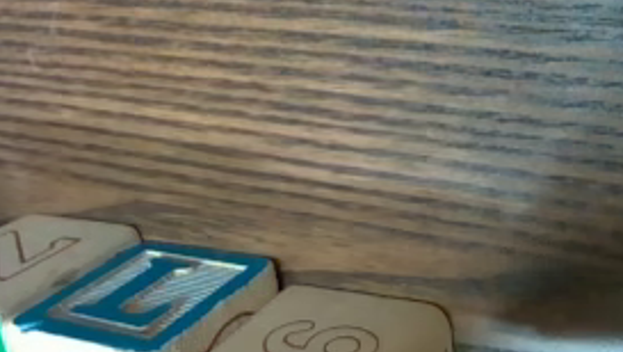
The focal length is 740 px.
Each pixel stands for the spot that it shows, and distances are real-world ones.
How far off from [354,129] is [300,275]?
0.029 meters

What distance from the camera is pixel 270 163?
12.0cm

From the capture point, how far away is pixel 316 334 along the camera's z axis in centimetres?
10.9

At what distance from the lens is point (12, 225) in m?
0.148

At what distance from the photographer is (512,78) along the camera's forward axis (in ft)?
0.307

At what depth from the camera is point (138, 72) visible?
0.418 ft

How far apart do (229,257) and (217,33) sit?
38 millimetres

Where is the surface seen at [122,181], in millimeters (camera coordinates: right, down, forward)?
(-33, 1, 139)

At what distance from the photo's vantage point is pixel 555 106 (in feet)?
0.301

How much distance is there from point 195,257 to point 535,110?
6.5 cm

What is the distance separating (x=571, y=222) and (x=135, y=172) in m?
0.077

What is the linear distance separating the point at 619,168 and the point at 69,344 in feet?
0.261

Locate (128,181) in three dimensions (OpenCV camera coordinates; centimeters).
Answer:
(-3.2, 0.1, 13.8)

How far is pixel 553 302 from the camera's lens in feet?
0.333

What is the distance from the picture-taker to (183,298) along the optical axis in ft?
0.383

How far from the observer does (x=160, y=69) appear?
0.125m

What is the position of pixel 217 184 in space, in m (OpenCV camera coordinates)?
(-0.015, 0.001, 0.127)

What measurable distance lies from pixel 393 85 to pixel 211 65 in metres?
0.031
